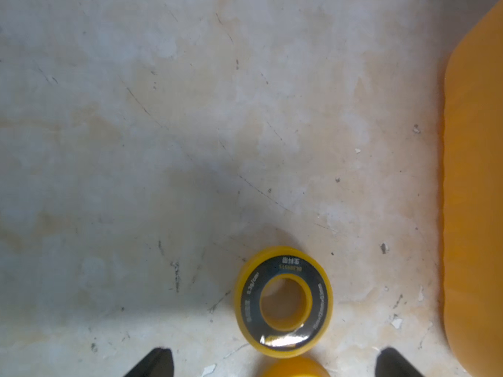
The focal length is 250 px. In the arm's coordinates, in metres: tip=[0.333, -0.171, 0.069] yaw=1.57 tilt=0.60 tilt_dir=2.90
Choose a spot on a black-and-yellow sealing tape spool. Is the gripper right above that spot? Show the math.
Black-and-yellow sealing tape spool: pixel (281, 337)
Where the gripper would land: (268, 329)
Offset right in the image ≈ 0.006 m
Offset up in the image ≈ -0.004 m
Image right, in the arm's axes = (cos(yaw), sin(yaw)) = (cos(1.57), sin(1.57)) = (0.001, 1.000)
Image up, in the arm's axes = (-sin(yaw), cos(yaw)) = (-1.000, 0.001)
Move = offset right · image right + offset up · image up = 0.006 · (0.001, 1.000) + (-0.004) · (-1.000, 0.001) = (0.004, 0.006) m
New position = tip + move = (0.333, -0.171) + (0.004, 0.006) = (0.337, -0.165) m
Distance to move = √(0.004² + 0.006²) = 0.007 m
Lined up (within 0.02 m)? 0.007 < 0.02, so yes
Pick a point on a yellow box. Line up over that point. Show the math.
Yellow box: pixel (497, 242)
Where the gripper would land: (268, 329)
Offset right in the image ≈ 0.108 m
Offset up in the image ≈ 0.042 m
Image right, in the arm's axes = (cos(yaw), sin(yaw)) = (cos(1.57), sin(1.57)) = (0.001, 1.000)
Image up, in the arm's axes = (-sin(yaw), cos(yaw)) = (-1.000, 0.001)
Move = offset right · image right + offset up · image up = 0.108 · (0.001, 1.000) + 0.042 · (-1.000, 0.001) = (-0.042, 0.108) m
New position = tip + move = (0.333, -0.171) + (-0.042, 0.108) = (0.291, -0.063) m
Distance to move = √((-0.042)² + 0.108²) = 0.116 m
Lined up already (within 0.02 m)? 0.116 ≥ 0.02, so no
